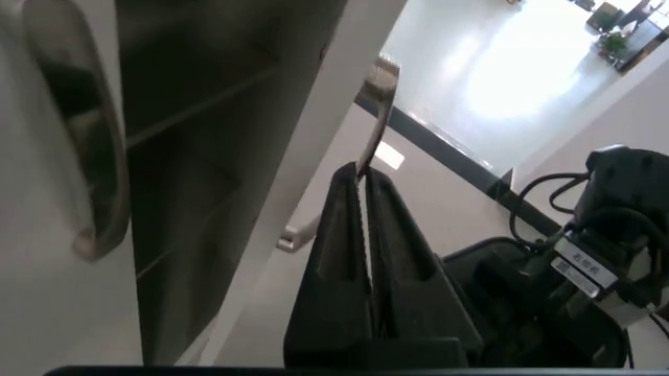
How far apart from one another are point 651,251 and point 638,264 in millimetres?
13

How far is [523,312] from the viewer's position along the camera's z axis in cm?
27.9

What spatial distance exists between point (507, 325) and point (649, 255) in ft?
0.36

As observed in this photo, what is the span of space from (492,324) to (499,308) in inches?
0.63

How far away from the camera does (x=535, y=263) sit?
0.29 meters

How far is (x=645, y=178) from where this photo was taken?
234mm

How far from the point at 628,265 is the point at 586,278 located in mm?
48

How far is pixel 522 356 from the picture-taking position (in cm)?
26.3

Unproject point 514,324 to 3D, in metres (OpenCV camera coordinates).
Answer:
(0.147, 0.107, 0.275)

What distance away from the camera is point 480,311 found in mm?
289

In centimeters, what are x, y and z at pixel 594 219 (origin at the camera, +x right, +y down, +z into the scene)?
(18.9, 1.9, 24.5)

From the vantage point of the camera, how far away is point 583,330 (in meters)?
0.27

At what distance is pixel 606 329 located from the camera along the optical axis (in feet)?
0.89

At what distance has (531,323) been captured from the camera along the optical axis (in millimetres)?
274

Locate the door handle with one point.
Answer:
[378,104]
